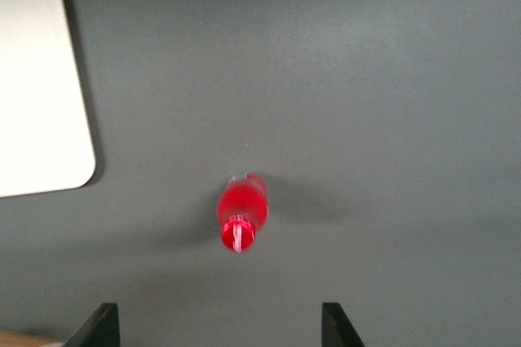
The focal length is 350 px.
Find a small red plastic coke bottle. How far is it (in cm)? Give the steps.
Location: (243, 203)
Endpoints: (217, 212), (267, 212)
Apparent size = 267 − 217 = 50 px
Physical size ≈ 4.7 cm
Distance from the camera = focal length × physical size ÷ apparent size = 350 × 4.7 ÷ 50 = 32.9 cm
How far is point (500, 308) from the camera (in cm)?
46.3
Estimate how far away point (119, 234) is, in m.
0.454
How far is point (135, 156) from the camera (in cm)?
43.3
